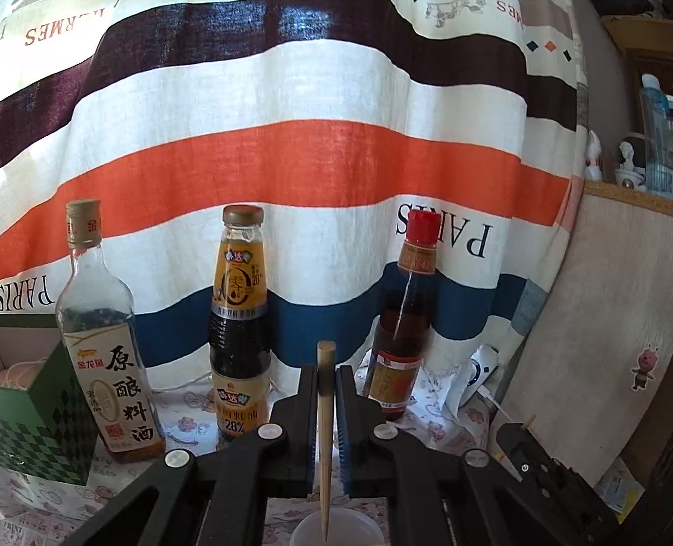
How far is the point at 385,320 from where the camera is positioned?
0.33m

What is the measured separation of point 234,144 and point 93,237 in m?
0.13

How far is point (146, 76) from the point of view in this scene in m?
0.16

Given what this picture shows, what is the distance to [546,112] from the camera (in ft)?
0.81

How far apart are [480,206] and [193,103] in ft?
0.88

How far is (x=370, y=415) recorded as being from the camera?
0.09 m

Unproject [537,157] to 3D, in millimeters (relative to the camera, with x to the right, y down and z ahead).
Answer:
(230, -137, 267)

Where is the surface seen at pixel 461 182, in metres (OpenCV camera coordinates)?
(0.125, -0.092, 0.271)

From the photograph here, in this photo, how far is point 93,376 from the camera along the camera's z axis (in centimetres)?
17.1

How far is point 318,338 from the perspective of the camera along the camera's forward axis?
251 mm

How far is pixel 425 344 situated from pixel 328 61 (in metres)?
0.30

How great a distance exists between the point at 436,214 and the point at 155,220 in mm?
263

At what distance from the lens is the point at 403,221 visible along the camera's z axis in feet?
1.05

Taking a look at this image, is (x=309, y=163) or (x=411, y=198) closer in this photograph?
(x=309, y=163)

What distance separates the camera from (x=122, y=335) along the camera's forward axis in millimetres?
184

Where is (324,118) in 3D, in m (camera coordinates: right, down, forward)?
(-0.007, -0.109, 0.189)

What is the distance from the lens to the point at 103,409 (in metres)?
0.18

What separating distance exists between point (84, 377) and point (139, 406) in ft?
0.20

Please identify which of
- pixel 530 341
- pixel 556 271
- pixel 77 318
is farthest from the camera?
pixel 530 341

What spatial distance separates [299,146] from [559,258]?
303 millimetres

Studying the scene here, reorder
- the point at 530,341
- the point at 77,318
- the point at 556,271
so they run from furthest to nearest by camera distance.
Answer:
the point at 530,341 → the point at 556,271 → the point at 77,318

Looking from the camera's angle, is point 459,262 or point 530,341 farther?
point 530,341

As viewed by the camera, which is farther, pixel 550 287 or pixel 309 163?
pixel 550 287
